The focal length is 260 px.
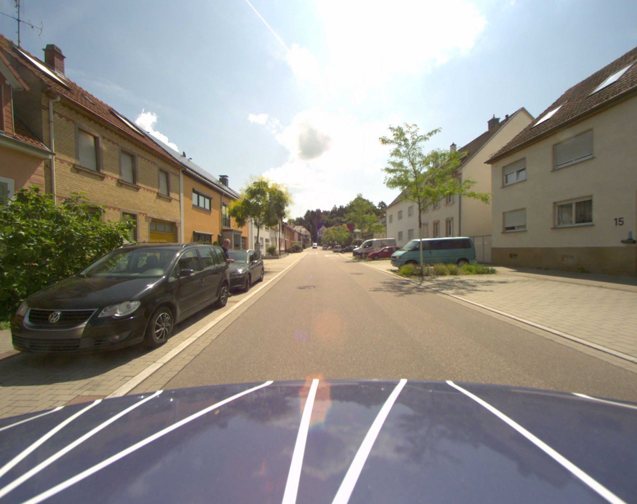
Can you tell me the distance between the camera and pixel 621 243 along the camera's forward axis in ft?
33.5

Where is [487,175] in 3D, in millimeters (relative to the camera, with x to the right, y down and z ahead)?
(13442, -6077, 20842)

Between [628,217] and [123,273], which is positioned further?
[628,217]

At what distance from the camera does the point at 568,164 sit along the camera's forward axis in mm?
12357

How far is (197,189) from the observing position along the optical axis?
62.8ft

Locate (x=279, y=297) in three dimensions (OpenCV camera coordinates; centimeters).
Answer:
(-133, 152, 870)

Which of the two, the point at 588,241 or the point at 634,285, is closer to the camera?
the point at 634,285

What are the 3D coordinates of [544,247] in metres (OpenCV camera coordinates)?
(11.64, -0.22, 13.57)

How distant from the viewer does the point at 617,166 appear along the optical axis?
10312mm

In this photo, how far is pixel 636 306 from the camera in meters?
6.61

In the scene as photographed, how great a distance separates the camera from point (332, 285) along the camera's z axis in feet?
36.7

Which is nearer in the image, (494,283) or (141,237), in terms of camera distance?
(494,283)

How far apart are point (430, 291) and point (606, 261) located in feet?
25.2

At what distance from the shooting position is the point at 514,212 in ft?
51.2

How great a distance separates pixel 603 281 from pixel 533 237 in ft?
15.2

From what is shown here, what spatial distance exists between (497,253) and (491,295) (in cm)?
1045

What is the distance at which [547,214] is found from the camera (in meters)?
13.3

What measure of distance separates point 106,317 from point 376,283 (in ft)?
32.2

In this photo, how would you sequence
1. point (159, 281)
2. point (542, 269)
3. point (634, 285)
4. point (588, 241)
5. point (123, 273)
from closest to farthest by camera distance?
1. point (159, 281)
2. point (123, 273)
3. point (634, 285)
4. point (588, 241)
5. point (542, 269)

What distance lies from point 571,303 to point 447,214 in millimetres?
17668

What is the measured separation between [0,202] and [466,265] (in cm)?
1769

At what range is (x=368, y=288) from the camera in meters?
10.3

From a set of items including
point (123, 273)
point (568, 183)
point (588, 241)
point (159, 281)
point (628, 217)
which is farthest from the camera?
point (568, 183)
